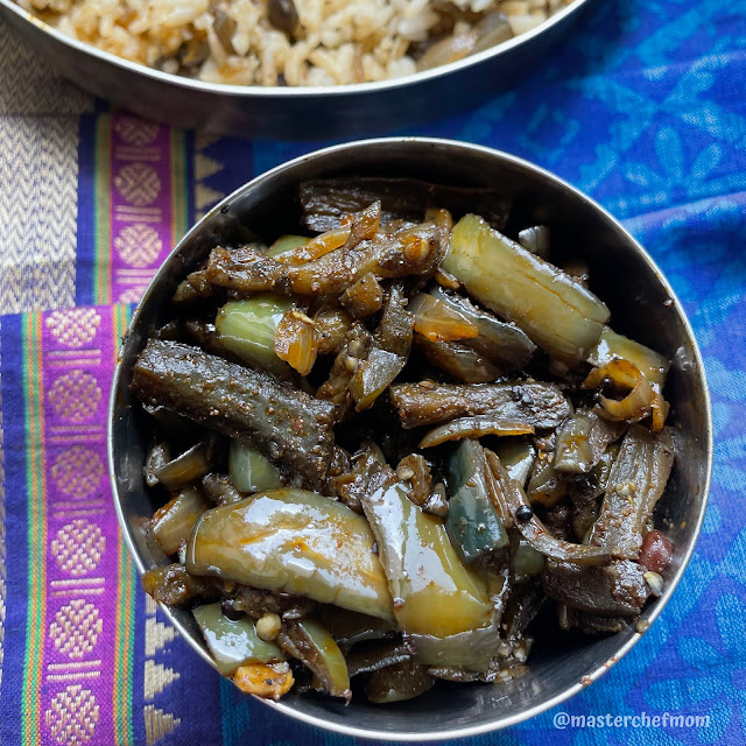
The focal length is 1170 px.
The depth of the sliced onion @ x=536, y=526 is 23.1 centimeters.
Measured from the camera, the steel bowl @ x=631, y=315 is 26.3 centimeters away.
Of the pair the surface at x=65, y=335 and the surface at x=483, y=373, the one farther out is the surface at x=65, y=335.
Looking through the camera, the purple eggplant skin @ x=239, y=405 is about 23.8 centimeters away.
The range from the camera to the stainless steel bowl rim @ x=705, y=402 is 24.5 centimeters.
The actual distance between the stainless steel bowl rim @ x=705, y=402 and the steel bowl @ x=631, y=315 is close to 2.9 centimeters.
